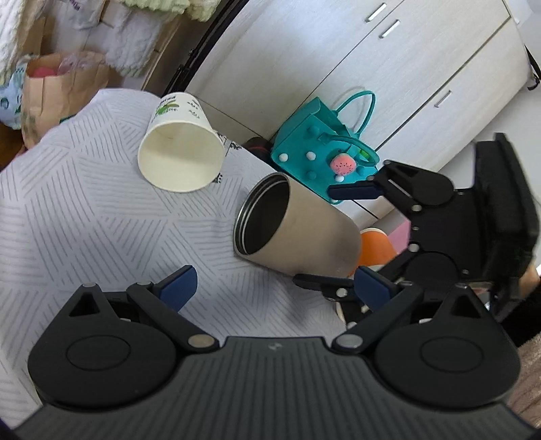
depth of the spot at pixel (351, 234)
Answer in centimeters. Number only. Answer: 21.6
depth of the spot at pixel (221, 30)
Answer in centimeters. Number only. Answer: 43.8
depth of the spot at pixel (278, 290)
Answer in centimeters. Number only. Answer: 21.9
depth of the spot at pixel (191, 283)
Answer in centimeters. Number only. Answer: 13.3
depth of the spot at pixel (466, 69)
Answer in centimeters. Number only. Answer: 65.5
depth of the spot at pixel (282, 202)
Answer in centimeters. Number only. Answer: 21.7
